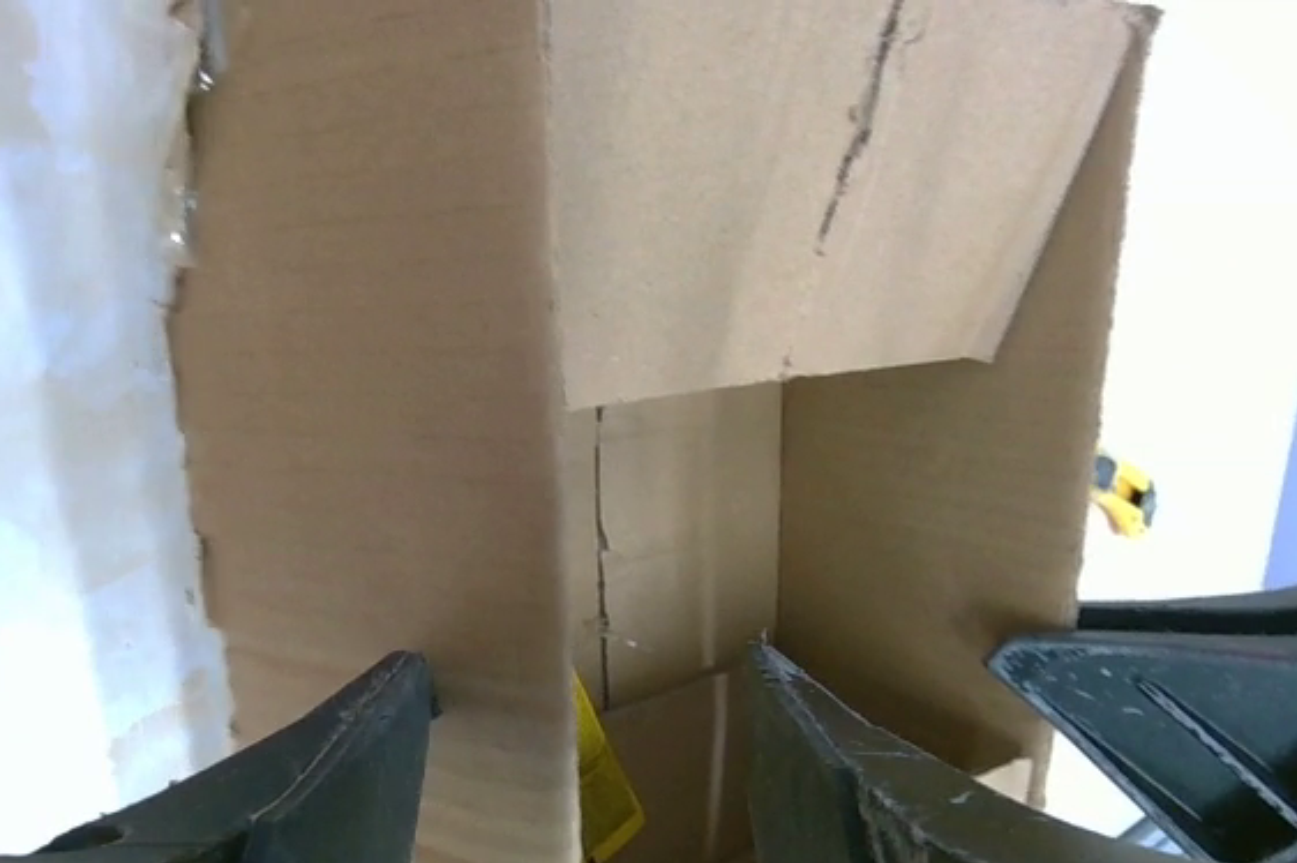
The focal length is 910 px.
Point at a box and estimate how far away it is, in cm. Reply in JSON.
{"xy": [545, 287], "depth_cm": 12.9}
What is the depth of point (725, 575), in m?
0.31
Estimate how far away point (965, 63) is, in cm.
18.0
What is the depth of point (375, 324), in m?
0.15
